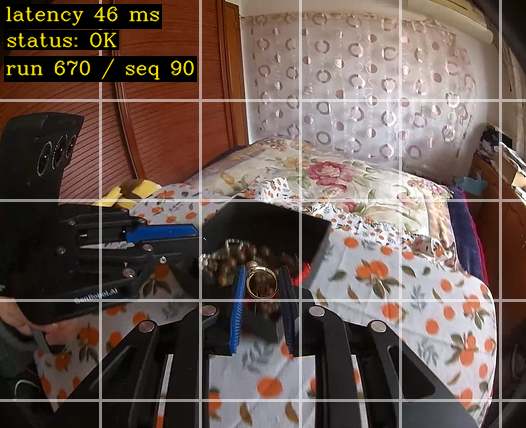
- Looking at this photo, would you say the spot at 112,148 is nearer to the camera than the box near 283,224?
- no
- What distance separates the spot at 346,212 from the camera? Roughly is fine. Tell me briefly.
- 0.75 metres from the camera.
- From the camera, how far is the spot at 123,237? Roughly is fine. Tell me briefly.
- 0.14 metres.
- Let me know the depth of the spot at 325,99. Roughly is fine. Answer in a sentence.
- Its depth is about 1.60 metres.
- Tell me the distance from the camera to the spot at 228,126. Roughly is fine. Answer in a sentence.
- The camera is 1.23 metres from the spot at 228,126.
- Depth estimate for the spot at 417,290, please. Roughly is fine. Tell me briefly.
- 0.18 metres, roughly.
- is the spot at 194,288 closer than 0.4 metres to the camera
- yes
